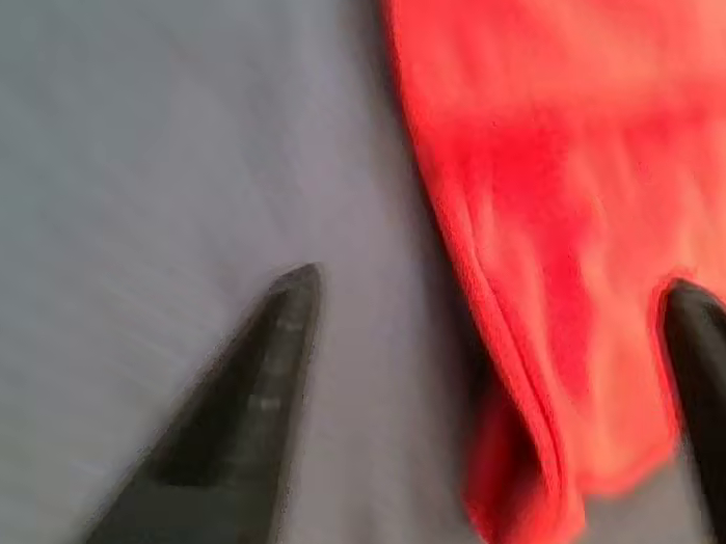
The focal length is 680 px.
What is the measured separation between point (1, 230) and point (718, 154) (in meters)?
0.219

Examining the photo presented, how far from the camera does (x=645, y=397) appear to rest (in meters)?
0.205

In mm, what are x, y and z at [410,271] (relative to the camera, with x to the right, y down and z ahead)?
(13, 0, 184)

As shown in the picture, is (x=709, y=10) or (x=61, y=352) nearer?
(x=61, y=352)

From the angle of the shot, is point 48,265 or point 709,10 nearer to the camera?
point 48,265

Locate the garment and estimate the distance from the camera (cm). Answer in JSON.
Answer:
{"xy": [704, 137], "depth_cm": 22.6}

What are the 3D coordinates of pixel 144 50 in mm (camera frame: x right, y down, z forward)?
(-47, -48, 155)

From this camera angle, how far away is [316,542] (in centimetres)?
18.6

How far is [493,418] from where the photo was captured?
202 millimetres

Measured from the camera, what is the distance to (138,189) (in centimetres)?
15.5

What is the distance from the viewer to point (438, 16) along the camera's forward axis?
0.182 m

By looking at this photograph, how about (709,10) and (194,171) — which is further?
(709,10)

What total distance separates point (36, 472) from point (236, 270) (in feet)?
0.210

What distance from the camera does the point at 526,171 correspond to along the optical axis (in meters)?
0.192

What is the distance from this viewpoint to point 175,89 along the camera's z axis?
0.518 feet

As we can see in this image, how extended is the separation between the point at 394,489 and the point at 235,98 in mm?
113

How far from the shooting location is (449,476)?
201 mm

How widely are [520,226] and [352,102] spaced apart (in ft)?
0.189
